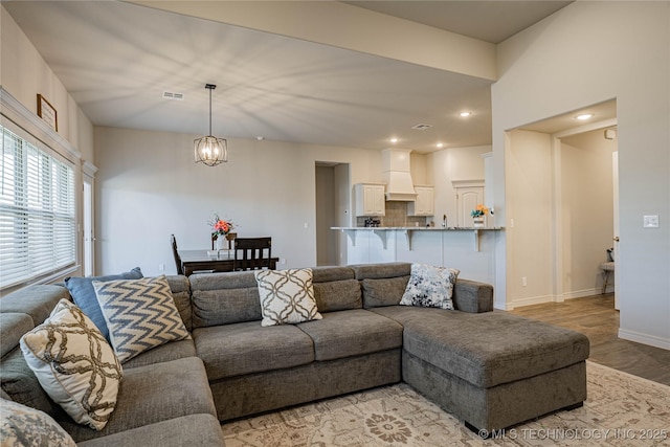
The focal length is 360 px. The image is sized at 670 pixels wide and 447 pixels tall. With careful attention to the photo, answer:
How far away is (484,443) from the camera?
186cm

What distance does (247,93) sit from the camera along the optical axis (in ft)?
15.5

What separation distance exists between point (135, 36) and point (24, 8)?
77cm

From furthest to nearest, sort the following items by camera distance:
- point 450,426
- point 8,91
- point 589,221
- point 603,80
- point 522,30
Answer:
point 589,221
point 522,30
point 603,80
point 8,91
point 450,426

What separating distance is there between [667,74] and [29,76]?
18.3 feet

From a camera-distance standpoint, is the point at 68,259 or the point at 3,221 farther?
the point at 68,259

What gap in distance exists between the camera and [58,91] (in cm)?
415

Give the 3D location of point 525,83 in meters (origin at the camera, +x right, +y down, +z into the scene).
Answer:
(2.23, -1.65, 4.25)

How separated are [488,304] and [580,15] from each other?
3.17m

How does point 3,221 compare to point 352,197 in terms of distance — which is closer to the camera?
point 3,221

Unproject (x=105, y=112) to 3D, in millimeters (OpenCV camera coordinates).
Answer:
(-3439, -1661, 5414)

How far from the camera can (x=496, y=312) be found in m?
2.76

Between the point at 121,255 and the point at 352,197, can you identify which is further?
the point at 352,197

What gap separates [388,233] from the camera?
18.9ft

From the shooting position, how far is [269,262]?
459 cm

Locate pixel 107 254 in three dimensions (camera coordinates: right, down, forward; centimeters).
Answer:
(-389, 54, 618)

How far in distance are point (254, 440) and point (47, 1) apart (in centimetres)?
350

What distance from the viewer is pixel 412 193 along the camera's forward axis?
330 inches

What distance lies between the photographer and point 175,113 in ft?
18.1

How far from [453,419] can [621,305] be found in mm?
2498

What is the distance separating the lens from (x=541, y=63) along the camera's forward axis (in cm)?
407

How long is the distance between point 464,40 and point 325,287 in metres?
3.38

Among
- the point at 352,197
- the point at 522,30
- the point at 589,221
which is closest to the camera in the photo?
the point at 522,30
